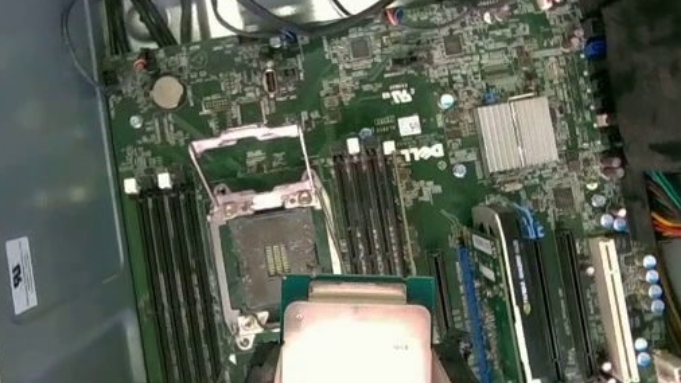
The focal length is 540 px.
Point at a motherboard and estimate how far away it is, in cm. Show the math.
Location: (423, 147)
Edge pixels: (133, 271), (622, 200)
Apparent size = √((622 − 133)² + (271 − 200)²) = 494 px
Physical size ≈ 30.8 cm
Distance from the camera = focal length × physical size ÷ apparent size = 540 × 30.8 ÷ 494 = 33.7 cm
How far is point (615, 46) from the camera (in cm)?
30.0
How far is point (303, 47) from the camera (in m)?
0.337
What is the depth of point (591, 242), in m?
0.326
